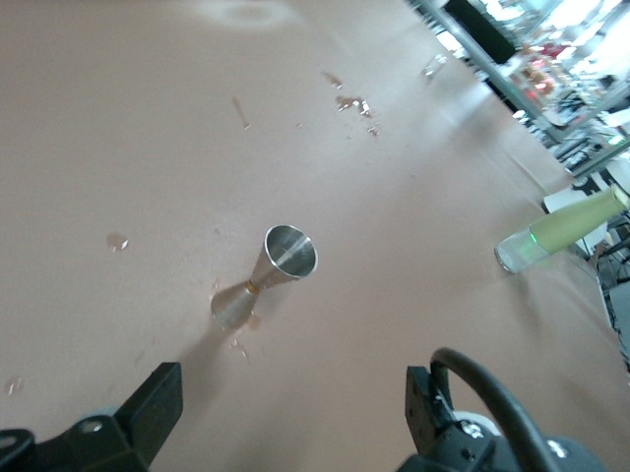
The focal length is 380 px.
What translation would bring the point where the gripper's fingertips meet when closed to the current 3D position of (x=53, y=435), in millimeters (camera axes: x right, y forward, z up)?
(-166, 88, -68)

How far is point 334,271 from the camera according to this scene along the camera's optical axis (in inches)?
19.37

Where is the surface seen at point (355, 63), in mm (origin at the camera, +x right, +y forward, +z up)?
(92, 921, 429)

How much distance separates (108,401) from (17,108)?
28.8cm

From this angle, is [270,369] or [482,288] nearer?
[270,369]

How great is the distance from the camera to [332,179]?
1.970 feet

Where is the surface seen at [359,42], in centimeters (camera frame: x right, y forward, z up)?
(11.1, 101.3, 52.8)

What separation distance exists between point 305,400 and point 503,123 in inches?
57.73

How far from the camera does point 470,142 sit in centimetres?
111.0

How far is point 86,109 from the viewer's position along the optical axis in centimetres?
40.3

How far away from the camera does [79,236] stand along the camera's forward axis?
1.082 feet

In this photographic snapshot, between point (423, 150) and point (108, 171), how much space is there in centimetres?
68.3

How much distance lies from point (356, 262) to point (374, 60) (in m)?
0.708

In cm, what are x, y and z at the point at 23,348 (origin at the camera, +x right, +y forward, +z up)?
(-20.8, 26.7, -7.7)

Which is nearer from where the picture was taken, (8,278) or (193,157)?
(8,278)

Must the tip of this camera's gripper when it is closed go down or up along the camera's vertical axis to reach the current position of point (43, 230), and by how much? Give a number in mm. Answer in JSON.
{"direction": "up", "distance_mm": 70}

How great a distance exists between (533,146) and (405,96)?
0.893m

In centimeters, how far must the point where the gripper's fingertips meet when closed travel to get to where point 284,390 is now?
21.7

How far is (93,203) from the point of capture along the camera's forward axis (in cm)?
35.2

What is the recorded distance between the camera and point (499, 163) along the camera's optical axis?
3.823ft

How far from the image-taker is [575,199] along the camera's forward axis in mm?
1118

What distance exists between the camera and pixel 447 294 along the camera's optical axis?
0.615m

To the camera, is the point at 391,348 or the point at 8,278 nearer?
the point at 8,278

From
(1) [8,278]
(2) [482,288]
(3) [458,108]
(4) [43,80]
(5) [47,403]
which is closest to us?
(5) [47,403]

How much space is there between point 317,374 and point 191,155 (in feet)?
0.950

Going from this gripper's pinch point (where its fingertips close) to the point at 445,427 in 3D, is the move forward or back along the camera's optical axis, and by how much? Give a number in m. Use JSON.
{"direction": "back", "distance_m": 0.052}

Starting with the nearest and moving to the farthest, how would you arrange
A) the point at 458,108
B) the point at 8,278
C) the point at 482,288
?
the point at 8,278 → the point at 482,288 → the point at 458,108
